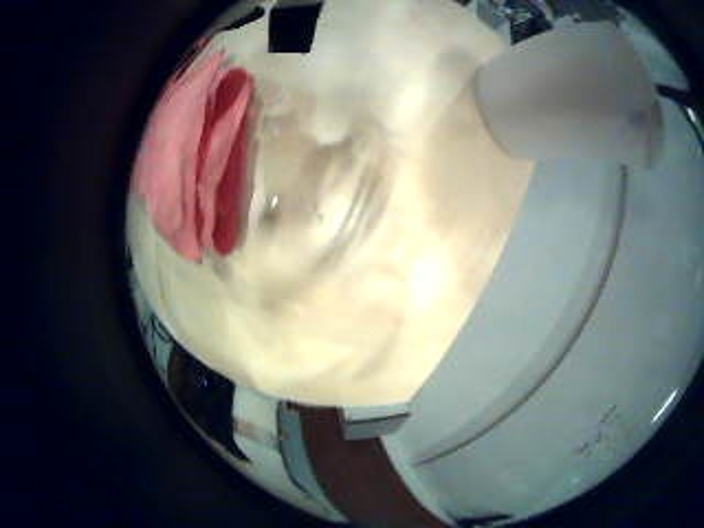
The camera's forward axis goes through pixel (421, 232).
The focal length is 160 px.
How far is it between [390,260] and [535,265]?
0.64 meters

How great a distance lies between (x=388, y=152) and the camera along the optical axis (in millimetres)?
150

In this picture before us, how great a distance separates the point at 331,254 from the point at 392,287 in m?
0.08

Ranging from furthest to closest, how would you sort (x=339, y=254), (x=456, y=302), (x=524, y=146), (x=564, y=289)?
(x=564, y=289) > (x=456, y=302) > (x=524, y=146) > (x=339, y=254)

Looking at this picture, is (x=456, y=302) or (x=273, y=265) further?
(x=456, y=302)

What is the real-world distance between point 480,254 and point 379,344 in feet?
0.65

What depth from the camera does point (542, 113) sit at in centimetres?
11.5

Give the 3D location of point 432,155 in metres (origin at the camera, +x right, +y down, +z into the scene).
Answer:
(0.011, -0.085, 0.170)

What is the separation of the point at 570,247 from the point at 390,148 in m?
0.69

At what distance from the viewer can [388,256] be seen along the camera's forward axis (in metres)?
0.18

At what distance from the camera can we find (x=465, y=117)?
0.18 metres

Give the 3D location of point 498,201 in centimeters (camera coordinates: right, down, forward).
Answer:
(11.4, -4.7, 23.2)

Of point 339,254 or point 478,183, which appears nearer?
point 339,254

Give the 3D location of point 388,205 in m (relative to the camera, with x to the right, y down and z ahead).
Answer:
(-0.035, -0.027, 0.164)

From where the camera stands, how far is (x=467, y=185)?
20.0 centimetres

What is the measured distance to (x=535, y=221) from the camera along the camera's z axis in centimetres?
62.5

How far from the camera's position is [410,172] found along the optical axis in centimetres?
16.5

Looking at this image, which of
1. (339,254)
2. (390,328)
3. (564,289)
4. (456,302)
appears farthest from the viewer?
(564,289)

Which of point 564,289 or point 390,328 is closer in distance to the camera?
point 390,328

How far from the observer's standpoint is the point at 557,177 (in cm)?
57.5

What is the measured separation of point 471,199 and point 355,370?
307mm

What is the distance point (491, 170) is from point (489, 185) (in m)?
0.02

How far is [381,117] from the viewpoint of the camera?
0.453 feet
